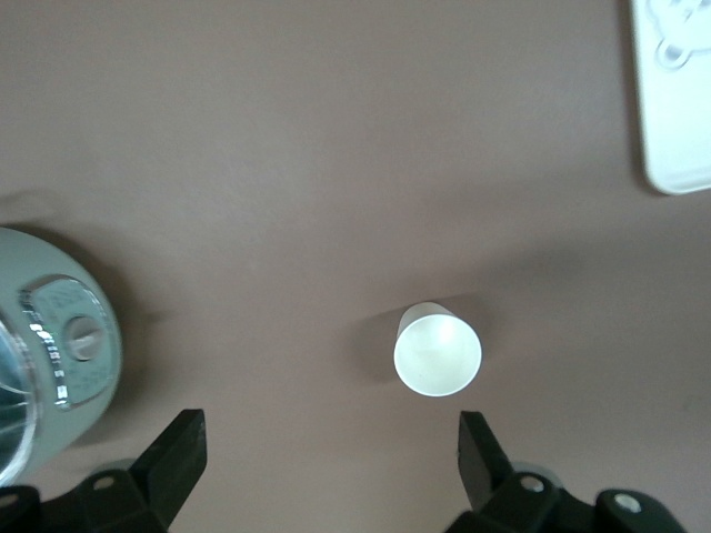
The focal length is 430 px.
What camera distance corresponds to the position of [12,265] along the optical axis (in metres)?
0.372

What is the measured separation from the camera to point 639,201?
1.415 feet

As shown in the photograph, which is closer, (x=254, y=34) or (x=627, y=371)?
(x=254, y=34)

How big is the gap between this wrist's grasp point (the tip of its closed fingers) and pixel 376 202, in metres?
0.307

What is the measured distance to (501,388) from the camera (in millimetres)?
474

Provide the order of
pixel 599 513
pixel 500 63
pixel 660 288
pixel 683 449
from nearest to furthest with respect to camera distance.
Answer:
1. pixel 599 513
2. pixel 500 63
3. pixel 660 288
4. pixel 683 449

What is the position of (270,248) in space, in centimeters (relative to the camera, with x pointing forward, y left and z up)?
(45.2, 9.3, 2.4)

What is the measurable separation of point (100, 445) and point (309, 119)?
1.460 ft

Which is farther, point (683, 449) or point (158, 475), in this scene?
point (683, 449)

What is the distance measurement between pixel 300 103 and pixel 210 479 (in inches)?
17.18

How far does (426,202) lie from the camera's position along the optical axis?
438 mm

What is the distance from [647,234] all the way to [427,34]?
29.9cm

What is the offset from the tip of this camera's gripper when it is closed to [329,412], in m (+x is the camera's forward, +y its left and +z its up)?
(0.321, 0.023, -0.097)

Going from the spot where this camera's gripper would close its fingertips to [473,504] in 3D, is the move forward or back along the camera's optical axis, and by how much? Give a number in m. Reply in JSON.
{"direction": "back", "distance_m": 0.031}

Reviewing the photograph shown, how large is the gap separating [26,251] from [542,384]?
53.7 centimetres

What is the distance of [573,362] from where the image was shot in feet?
1.527

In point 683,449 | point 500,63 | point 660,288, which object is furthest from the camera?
point 683,449

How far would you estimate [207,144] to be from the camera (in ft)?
1.424

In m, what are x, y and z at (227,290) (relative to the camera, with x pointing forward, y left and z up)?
(0.462, 0.142, -0.020)

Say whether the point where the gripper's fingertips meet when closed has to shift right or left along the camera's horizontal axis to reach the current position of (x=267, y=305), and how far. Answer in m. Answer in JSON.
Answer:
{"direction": "left", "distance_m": 0.089}

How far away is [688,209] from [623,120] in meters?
0.113

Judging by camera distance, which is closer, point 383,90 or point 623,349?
point 383,90

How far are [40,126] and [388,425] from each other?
48.5cm

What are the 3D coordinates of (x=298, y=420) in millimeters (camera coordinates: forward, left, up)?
(489, 69, -169)

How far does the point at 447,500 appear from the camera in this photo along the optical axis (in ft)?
1.647

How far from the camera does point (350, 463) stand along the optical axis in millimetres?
497

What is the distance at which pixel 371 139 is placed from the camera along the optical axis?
42.9 centimetres
